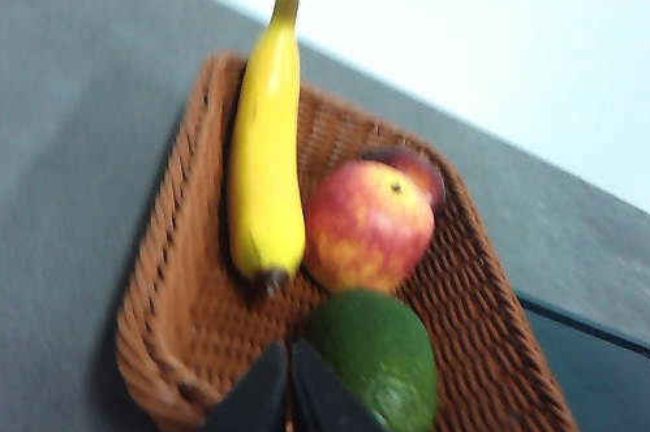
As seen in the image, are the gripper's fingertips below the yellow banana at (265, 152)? Yes.
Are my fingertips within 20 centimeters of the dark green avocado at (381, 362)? yes
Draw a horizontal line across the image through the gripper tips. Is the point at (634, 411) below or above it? The point at (634, 411) appears below the gripper tips in the image.
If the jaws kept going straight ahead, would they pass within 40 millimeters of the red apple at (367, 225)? no
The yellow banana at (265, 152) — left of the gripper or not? yes
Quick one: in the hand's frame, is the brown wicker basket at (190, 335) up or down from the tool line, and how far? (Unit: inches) It's 2.7 inches down in the gripper's frame.
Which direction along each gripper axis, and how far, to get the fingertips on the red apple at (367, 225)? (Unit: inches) It's 1.5 inches right, 1.5 inches down and 6.8 inches forward.
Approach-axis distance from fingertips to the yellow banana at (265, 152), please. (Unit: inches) 8.2 inches.
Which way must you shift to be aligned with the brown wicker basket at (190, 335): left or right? From what I can see, left.
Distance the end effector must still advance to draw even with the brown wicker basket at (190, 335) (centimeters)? 12.0 centimeters along the approach axis.
